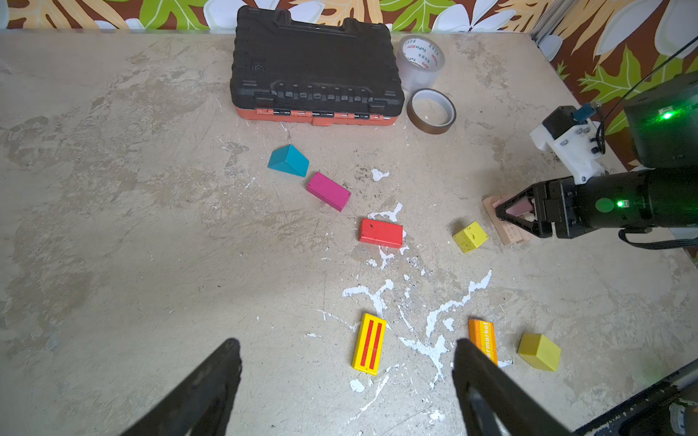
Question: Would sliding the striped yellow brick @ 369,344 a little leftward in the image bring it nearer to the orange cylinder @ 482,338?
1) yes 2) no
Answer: 2

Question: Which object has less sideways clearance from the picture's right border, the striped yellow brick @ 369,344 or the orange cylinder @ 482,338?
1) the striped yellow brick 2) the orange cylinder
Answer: 2

